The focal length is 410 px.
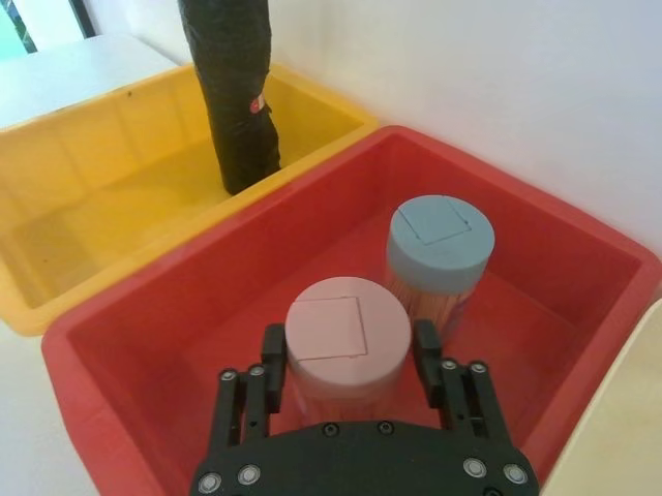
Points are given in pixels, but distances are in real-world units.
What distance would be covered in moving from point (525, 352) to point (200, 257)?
19.5 cm

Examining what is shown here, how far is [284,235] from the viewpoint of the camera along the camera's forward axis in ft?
0.816

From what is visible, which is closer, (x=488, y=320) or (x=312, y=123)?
(x=488, y=320)

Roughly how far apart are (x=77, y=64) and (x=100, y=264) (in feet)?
1.144

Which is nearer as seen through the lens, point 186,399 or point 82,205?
point 186,399

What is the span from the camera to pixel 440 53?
0.251 meters

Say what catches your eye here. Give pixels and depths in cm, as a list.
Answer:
- blue-lidded jar (440,241): 19.1 cm
- pink-lidded jar (347,333): 15.8 cm

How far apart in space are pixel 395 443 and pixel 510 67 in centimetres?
20.9

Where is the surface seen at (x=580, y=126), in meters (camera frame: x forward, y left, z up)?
(0.214, -0.132, 0.064)

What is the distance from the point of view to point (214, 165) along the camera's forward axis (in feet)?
1.178

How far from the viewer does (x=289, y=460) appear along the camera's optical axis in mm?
104

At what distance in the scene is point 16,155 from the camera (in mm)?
283

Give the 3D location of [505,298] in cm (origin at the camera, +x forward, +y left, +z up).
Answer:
(26.7, -11.4, -3.4)

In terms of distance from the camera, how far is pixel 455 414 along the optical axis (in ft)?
0.431

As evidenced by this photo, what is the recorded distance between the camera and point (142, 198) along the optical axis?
33.0cm

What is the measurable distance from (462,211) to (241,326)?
0.480ft

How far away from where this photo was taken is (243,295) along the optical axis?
0.251m

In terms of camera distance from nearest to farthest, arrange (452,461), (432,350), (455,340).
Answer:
(452,461) < (432,350) < (455,340)
